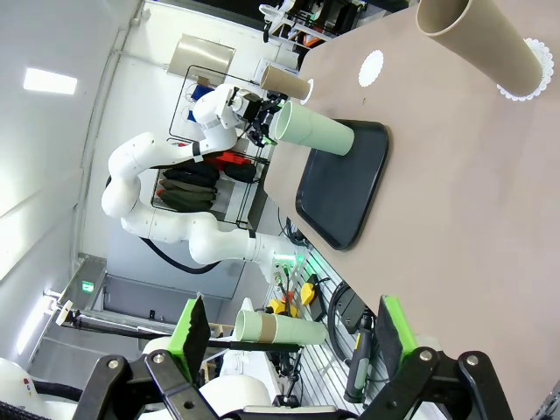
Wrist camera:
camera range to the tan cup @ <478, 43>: 23 centimeters
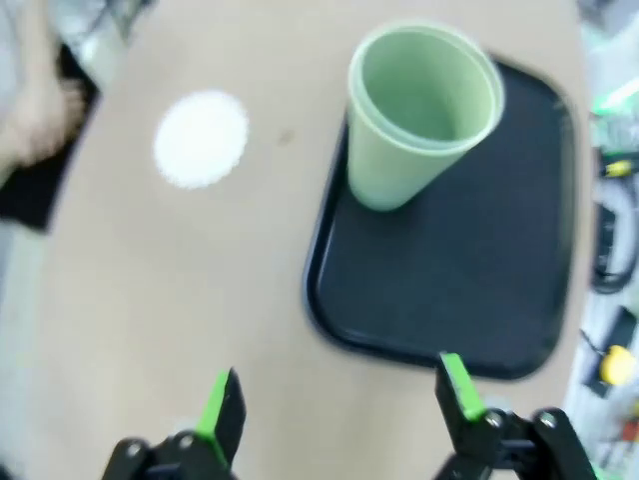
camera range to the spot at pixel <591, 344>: 44 centimeters
